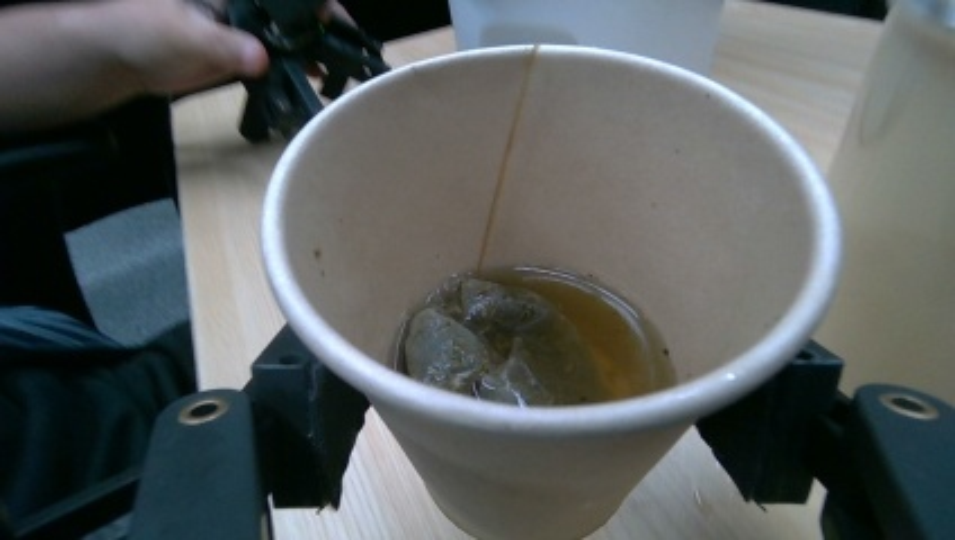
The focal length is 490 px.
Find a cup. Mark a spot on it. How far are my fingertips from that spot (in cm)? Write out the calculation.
Where the fingertips would meet: pixel (515, 298), depth ≈ 11.2 cm
Cup: pixel (665, 30), depth ≈ 27.5 cm
Ahead = object depth - fingertip depth = 27.5 - 11.2 = 16.3 cm
Right of the fingertips ≈ 9.8 cm
Down from the fingertips ≈ -14.2 cm
Total distance = √(ahead² + right² + down²) = √(16.3² + 9.8² + (-14.2)²) = 23.7 cm
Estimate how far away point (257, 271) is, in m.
0.260
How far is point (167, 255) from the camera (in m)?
1.506
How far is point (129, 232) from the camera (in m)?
1.621
